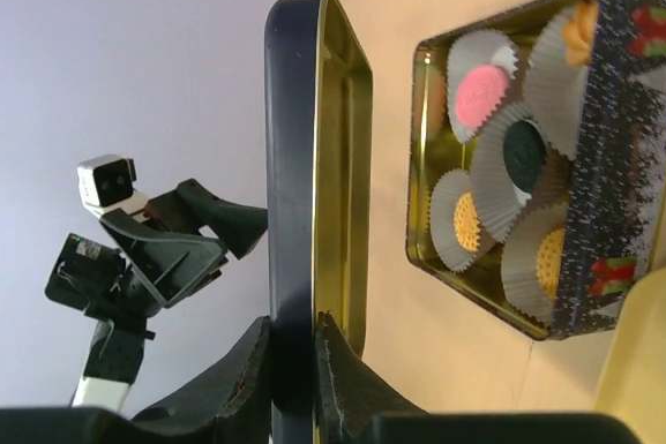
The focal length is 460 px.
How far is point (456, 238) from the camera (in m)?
0.365
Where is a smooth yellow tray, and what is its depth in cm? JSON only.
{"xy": [640, 382], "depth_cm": 23.6}
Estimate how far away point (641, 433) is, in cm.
23.7
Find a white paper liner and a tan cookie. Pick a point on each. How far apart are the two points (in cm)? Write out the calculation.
White paper liner: at (526, 296), depth ≈ 28.3 cm
Tan cookie: at (549, 250), depth ≈ 27.0 cm
Difference in the image plane ≈ 2.9 cm
Depth difference = 28.3 - 27.0 = 1.3 cm
Straight-line distance = √(difference in the image plane² + depth difference²) = √(2.9² + 1.3²) = 3.2 cm
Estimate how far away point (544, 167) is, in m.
0.251
